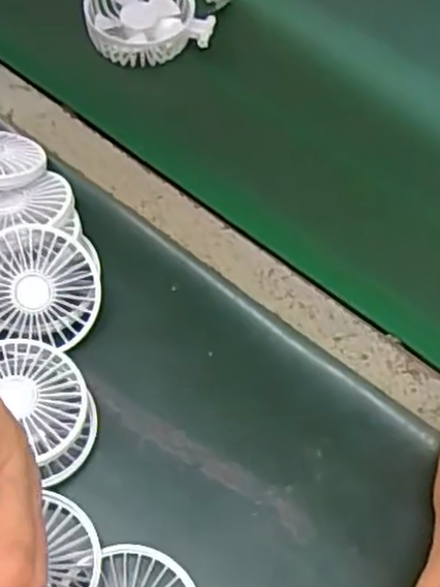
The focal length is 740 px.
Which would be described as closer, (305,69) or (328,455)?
(328,455)

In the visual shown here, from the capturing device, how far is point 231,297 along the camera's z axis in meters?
0.520

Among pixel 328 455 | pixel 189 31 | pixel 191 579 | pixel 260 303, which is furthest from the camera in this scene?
pixel 189 31

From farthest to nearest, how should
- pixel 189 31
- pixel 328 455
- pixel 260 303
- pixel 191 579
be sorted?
pixel 189 31
pixel 260 303
pixel 328 455
pixel 191 579

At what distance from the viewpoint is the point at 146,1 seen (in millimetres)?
654

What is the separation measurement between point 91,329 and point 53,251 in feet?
0.195

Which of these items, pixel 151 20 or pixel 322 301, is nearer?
pixel 322 301

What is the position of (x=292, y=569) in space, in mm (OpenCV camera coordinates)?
(44, 166, 439)

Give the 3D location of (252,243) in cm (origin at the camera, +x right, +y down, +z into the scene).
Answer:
(2.3, -3.6, 55.2)

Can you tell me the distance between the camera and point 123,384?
1.643ft

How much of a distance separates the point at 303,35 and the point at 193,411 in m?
0.371

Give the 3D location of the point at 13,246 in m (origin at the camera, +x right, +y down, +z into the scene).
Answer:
(-0.139, -0.032, 0.493)

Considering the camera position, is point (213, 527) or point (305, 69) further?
point (305, 69)

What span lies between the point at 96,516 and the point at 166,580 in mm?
57

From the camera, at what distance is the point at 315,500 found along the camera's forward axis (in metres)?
0.462

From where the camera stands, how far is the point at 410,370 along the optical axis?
0.506 m

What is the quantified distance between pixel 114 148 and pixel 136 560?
317 mm

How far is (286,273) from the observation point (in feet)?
1.775

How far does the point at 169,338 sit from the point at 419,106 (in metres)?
0.301

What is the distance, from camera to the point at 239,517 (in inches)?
17.86

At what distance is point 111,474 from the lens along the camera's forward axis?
1.526ft

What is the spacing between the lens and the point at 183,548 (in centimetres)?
44.0

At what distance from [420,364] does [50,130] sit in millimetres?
336
